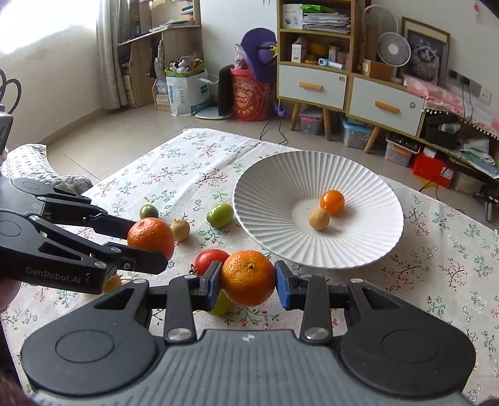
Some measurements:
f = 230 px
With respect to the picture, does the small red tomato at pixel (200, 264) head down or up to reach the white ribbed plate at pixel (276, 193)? up
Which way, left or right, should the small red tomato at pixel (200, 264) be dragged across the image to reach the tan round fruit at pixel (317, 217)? right
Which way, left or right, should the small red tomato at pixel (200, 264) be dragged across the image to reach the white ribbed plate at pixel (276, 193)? right
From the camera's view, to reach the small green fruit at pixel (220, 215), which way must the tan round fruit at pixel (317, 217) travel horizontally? left
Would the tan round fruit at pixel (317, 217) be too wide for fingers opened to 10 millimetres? yep
